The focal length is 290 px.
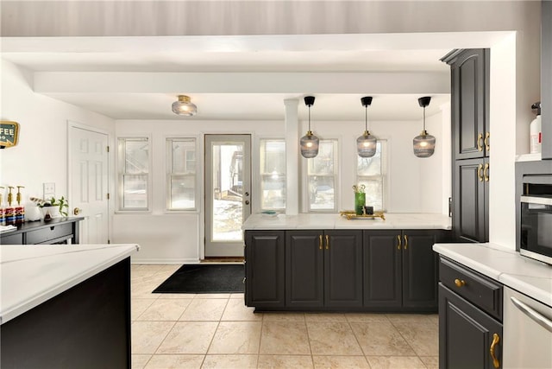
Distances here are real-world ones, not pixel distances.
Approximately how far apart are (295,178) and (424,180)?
2.31 meters

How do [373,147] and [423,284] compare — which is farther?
[373,147]

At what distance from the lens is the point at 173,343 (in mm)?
2447

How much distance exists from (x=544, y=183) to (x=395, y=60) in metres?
1.75

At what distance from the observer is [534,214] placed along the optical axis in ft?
4.87

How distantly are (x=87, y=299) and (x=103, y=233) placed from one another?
3.63 meters

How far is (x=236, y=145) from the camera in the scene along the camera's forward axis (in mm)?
4863

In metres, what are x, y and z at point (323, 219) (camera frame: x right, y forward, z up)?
(0.53, 3.34, -0.39)

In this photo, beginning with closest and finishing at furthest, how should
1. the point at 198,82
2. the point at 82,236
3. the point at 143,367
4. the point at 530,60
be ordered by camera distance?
the point at 530,60
the point at 143,367
the point at 198,82
the point at 82,236

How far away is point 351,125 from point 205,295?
3310 mm

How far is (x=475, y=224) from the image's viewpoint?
86.4 inches

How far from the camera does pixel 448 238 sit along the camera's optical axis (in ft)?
9.27

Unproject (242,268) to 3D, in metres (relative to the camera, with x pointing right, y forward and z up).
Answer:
(-0.50, 4.43, -1.26)

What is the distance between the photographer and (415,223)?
291 cm

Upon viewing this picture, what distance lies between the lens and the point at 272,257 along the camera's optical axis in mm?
2891

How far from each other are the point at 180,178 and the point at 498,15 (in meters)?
4.35

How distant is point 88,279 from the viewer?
135cm

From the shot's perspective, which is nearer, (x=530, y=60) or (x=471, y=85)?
(x=530, y=60)

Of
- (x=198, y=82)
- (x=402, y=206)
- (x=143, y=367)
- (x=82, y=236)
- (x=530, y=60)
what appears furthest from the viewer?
(x=402, y=206)

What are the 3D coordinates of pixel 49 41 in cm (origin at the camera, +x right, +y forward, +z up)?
(-144, 187, 91)

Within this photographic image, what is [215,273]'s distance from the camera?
4.20m

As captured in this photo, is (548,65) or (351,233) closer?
(548,65)

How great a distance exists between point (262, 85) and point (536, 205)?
253cm
